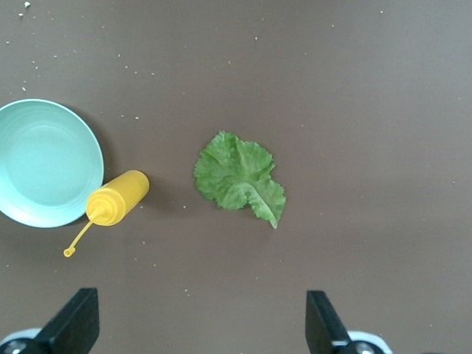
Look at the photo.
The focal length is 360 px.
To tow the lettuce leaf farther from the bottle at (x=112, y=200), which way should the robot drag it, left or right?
right
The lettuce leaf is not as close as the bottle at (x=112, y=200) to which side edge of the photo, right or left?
left
